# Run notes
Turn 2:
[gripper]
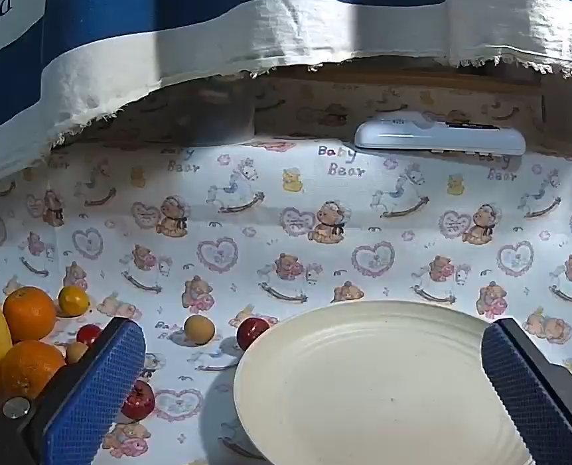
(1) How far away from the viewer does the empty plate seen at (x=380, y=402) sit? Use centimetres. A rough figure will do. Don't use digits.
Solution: twenty-four centimetres
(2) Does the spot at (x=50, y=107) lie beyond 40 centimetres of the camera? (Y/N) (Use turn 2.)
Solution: N
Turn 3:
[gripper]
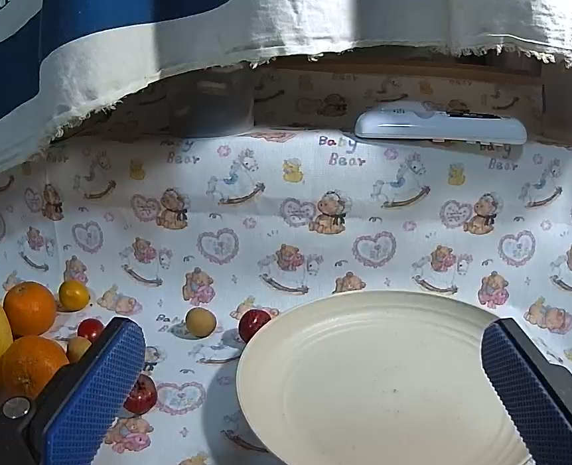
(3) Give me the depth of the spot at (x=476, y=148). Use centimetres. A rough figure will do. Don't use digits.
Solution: thirty centimetres
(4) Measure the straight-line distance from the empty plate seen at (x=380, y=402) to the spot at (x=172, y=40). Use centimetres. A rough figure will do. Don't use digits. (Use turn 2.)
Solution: twenty-nine centimetres
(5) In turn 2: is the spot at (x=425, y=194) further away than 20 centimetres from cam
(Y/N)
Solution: Y
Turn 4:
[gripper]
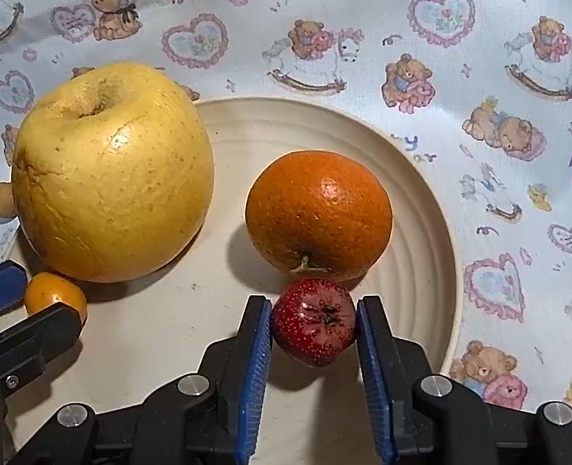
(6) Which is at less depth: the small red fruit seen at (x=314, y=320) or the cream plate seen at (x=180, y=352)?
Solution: the small red fruit
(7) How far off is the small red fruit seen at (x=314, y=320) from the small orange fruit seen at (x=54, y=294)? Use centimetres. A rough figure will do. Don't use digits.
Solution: eleven centimetres
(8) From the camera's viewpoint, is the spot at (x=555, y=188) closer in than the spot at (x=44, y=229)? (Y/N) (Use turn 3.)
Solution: Y
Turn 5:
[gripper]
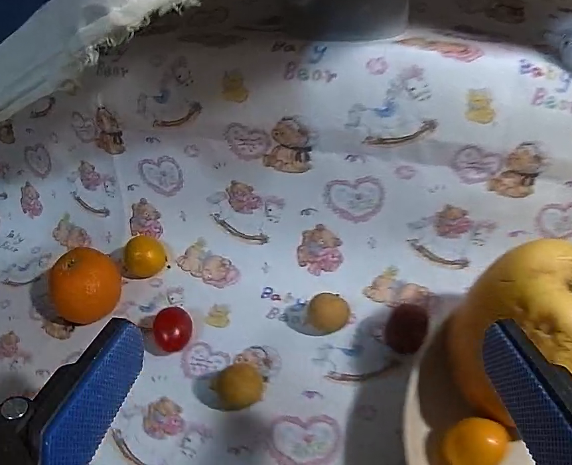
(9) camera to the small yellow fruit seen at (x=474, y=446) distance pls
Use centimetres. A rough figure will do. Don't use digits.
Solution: fourteen centimetres
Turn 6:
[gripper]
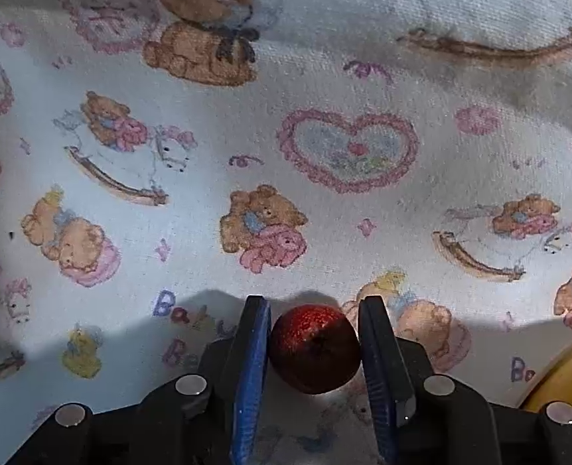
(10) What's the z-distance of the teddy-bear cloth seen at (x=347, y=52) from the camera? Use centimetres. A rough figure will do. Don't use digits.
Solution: eight centimetres
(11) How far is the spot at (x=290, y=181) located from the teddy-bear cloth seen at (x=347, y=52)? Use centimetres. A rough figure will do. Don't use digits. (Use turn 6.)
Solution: five centimetres
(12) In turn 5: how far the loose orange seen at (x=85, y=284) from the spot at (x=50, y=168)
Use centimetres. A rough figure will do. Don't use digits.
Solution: fourteen centimetres
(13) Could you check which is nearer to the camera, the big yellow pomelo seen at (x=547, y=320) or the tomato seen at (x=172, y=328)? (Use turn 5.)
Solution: the big yellow pomelo
